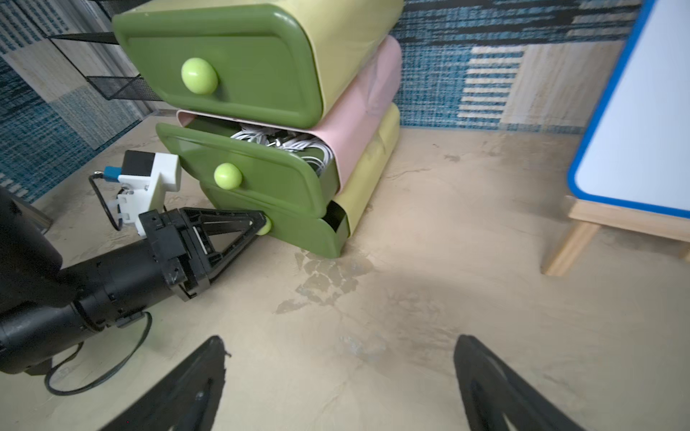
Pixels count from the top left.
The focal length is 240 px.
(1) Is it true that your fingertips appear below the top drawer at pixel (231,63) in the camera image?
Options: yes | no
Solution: yes
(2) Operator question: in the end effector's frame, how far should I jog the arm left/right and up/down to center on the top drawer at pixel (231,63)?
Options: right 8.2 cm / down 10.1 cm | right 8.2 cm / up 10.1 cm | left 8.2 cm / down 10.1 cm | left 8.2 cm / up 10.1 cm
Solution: left 8.2 cm / up 10.1 cm
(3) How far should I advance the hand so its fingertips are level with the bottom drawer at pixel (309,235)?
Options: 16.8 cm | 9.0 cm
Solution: 16.8 cm
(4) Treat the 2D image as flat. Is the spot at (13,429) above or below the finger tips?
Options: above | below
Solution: below
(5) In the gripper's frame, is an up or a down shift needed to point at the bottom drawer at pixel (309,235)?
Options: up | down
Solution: down
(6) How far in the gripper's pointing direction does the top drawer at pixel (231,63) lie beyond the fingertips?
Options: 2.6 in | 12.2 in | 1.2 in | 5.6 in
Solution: 5.6 in
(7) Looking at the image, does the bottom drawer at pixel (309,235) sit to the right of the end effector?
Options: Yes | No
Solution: No
